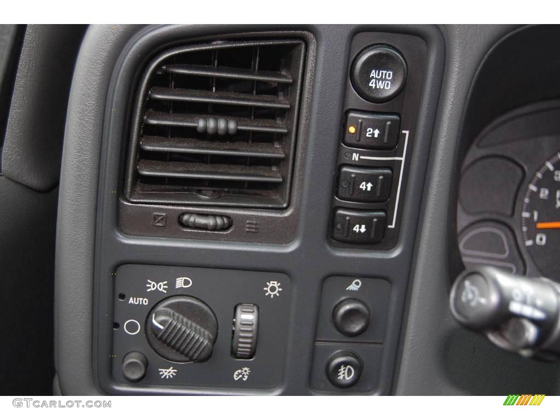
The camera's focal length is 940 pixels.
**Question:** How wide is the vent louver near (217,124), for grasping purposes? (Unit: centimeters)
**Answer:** It measures about 11.0cm.

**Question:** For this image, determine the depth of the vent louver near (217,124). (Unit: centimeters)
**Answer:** 51.9cm.

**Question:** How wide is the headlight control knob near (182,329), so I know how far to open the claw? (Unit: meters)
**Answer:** I'd estimate 0.042m.

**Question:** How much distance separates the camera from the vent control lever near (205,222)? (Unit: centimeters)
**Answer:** I'd say 53.3cm.

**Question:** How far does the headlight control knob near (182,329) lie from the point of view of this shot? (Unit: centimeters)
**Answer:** I'd estimate 54.3cm.

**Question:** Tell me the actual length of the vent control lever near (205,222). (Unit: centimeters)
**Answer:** About 3.0cm, I think.

